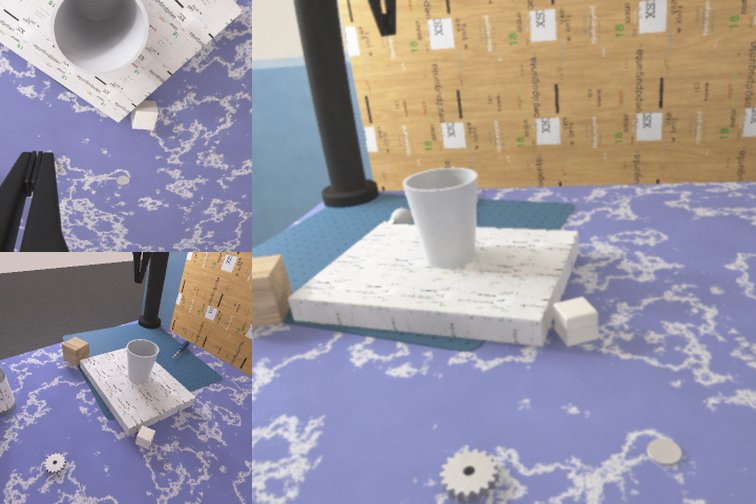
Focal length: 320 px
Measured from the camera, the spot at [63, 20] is 0.270 m away.
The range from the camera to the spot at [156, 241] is 0.659 m.
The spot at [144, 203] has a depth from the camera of 0.577 m.
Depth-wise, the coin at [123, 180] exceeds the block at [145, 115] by 0.116 m.
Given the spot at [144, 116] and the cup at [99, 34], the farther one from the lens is the spot at [144, 116].
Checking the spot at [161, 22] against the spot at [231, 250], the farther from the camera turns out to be the spot at [231, 250].
